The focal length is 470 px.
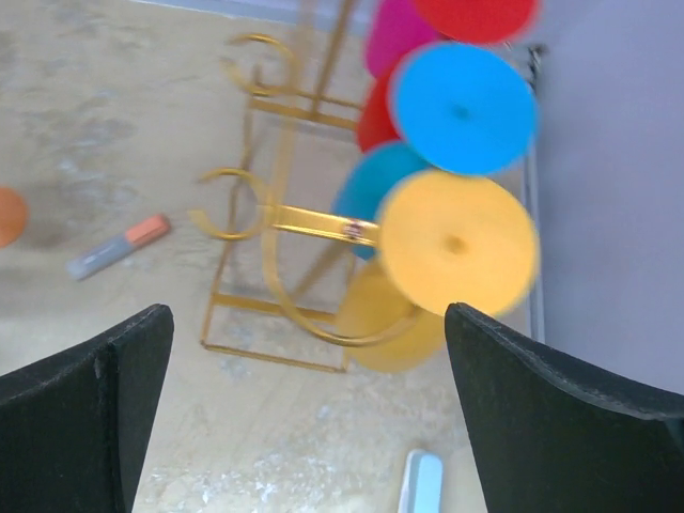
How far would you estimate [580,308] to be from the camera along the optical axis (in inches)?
22.56

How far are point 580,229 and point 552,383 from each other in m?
0.564

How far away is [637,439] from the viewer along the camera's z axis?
2.54 inches

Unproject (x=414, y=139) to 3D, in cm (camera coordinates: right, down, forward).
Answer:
(3.4, -5.6, 22.6)

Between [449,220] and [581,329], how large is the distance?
0.430m

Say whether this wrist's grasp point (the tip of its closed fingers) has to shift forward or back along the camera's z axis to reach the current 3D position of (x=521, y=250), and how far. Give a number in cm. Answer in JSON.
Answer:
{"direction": "forward", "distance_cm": 7.0}

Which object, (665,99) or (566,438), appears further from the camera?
(665,99)

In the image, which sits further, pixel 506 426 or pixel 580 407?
pixel 506 426

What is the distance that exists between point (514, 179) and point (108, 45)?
0.557 metres

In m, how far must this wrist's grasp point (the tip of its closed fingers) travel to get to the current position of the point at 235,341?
0.389

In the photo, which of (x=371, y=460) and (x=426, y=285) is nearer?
(x=426, y=285)

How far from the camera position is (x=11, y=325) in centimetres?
47.1

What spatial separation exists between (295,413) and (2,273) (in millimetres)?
357

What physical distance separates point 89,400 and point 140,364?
0.091 feet

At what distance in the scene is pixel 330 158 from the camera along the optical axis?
590 mm

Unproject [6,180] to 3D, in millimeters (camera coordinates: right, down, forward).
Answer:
(-385, -88, 506)

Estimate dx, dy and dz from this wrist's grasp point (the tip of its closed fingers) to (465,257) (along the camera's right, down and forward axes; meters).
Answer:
(0.067, -0.017, 0.068)

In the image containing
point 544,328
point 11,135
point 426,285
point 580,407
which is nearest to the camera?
point 580,407

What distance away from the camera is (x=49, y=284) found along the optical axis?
1.604ft

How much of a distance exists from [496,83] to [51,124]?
51.8 centimetres

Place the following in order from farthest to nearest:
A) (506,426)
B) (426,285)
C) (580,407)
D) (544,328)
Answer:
(544,328) > (426,285) > (506,426) > (580,407)

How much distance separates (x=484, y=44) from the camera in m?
0.255

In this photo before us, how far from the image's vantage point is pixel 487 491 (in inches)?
4.64

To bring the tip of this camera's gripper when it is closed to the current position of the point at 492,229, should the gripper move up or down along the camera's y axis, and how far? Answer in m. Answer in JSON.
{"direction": "up", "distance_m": 0.030}

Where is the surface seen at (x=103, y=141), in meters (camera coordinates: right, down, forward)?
(-0.287, -0.138, 0.538)

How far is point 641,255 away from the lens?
489 millimetres

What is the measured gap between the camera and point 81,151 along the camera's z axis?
1.742 feet
